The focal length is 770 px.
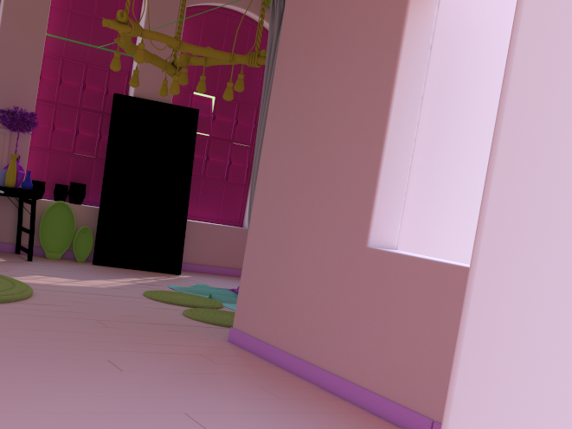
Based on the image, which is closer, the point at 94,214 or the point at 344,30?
the point at 344,30

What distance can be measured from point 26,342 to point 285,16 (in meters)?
3.01

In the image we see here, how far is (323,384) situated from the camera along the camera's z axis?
4800 millimetres

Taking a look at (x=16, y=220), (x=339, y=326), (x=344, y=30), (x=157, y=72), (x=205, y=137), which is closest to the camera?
(x=339, y=326)

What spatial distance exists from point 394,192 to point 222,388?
5.15ft

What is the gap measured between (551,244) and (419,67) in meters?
3.97

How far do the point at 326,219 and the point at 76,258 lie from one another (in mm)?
5277

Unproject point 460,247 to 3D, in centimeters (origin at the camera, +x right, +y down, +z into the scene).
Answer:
(116, 22, 519)

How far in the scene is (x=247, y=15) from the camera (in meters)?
10.9

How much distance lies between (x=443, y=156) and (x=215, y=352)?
2.04 m

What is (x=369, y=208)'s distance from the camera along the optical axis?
4.68 m

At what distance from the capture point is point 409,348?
13.9ft

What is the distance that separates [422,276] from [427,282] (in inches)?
1.9

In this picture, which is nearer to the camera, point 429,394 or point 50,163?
point 429,394

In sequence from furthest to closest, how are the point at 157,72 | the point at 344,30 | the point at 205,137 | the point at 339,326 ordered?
the point at 205,137 → the point at 157,72 → the point at 344,30 → the point at 339,326

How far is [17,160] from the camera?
8.87 m

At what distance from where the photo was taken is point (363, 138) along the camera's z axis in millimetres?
4829

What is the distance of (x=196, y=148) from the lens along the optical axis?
10730mm

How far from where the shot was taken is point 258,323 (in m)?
5.55

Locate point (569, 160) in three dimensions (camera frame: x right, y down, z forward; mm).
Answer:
(328, -62, 913)

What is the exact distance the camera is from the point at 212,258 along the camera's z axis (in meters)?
10.8

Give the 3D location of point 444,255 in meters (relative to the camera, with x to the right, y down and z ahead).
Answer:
(1.04, 0.27, 5.12)

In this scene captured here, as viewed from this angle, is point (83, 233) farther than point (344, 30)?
Yes
